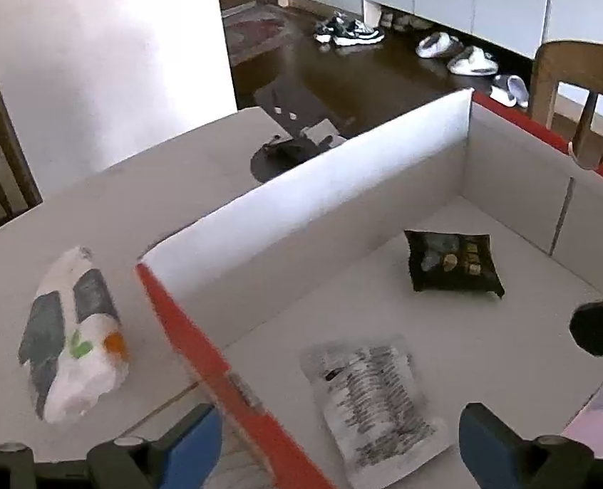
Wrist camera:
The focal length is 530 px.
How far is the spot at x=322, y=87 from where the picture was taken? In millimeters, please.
2207 millimeters
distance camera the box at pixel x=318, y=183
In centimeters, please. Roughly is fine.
34 centimeters
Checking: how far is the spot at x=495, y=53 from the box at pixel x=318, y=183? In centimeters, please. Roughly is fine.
211 centimeters
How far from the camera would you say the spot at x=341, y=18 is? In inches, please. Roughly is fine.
97 inches
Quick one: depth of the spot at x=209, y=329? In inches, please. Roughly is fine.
14 inches
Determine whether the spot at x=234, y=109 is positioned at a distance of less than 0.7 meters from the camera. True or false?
false
